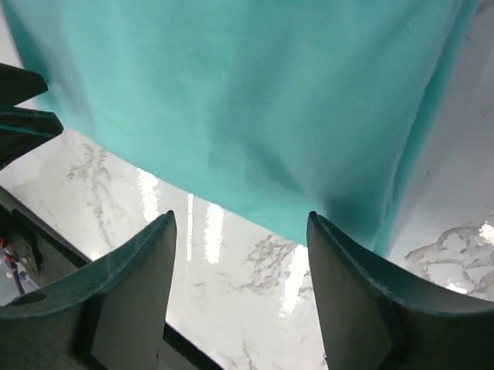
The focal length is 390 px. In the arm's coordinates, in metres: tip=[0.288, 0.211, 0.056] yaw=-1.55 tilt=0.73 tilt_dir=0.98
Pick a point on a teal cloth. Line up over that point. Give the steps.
Teal cloth: pixel (265, 69)
Where the gripper would land: (288, 187)
Error right in the picture: about -0.010 m
Error up in the picture: about 0.052 m
Picture right, in the arm's axes = (cos(yaw), sin(yaw)) = (cos(-1.55), sin(-1.55)) = (0.021, -1.000)
Picture up, in the arm's axes = (-sin(yaw), cos(yaw)) = (1.000, 0.021)
Move = error right * picture right + error up * picture up = -0.010 * (0.021, -1.000) + 0.052 * (1.000, 0.021) = (0.052, 0.011) m
Goal = tip + move = (0.288, 0.211) + (0.052, 0.011) = (0.340, 0.222) m
Distance to move = sqrt(0.052^2 + 0.011^2) = 0.053 m
Already lined up (within 0.02 m)? 0.053 >= 0.02, so no
